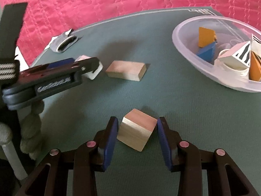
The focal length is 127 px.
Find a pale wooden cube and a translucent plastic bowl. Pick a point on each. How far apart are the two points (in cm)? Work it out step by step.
Pale wooden cube: at (136, 132), depth ≈ 11.1 cm
Translucent plastic bowl: at (179, 44), depth ≈ 16.7 cm
Difference in the image plane ≈ 12.0 cm
Depth difference = 16.7 - 11.1 = 5.6 cm
Total distance = sqrt(difference in the image plane^2 + depth difference^2) = sqrt(12.0^2 + 5.6^2) = 13.2 cm
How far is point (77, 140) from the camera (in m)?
0.140
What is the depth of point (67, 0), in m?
0.411
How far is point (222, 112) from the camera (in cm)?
11.9
